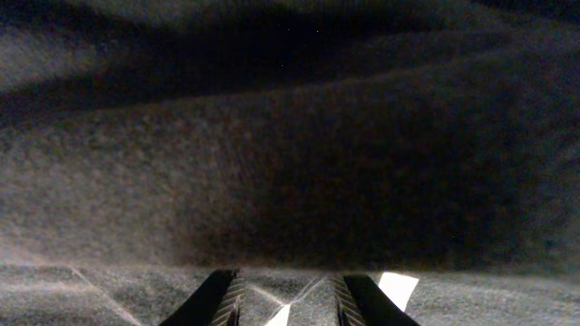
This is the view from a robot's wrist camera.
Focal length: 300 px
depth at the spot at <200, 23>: 2.6 in
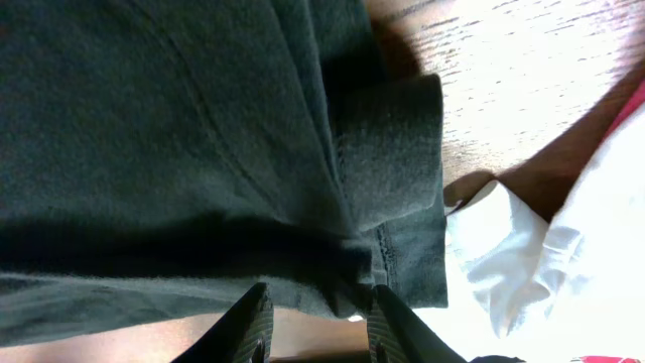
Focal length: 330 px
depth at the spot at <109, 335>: 10.1 in
